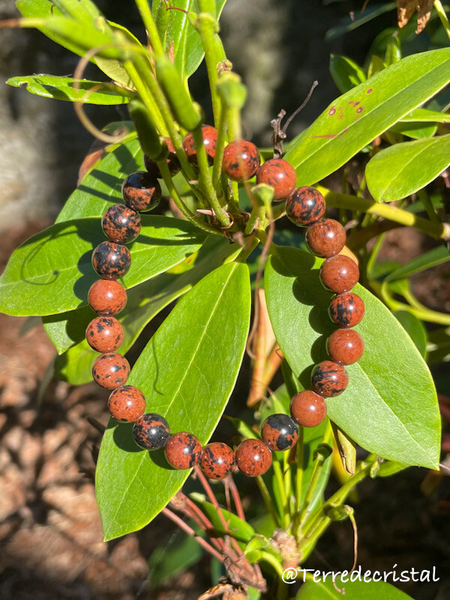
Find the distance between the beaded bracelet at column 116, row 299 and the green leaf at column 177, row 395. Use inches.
1.0 inches

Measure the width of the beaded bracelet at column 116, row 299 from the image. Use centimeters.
5.6 centimeters

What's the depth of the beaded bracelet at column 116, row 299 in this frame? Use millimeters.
173 millimeters

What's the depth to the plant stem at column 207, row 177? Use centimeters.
14.9 centimeters

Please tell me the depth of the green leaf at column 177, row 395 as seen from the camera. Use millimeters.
175 millimeters

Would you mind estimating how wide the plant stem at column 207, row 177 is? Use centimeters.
0.2 centimeters

